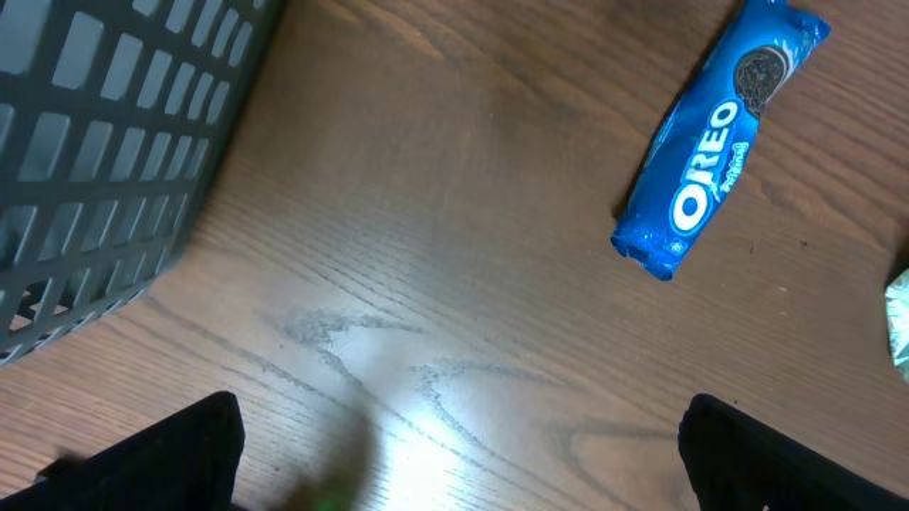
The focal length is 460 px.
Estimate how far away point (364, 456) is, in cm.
35.5
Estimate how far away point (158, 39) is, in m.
0.192
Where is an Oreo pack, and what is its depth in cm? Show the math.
Pixel: (705, 136)
Endpoints: (674, 107), (748, 153)
Span in the image = sqrt((748 - 674)^2 + (153 - 107)^2) = 87 px
Actual span ≈ 5.5 cm
Distance from the camera = focal length * actual span / span in the image = 460 * 5.5 / 87 = 29.1 cm
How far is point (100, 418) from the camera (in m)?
0.351
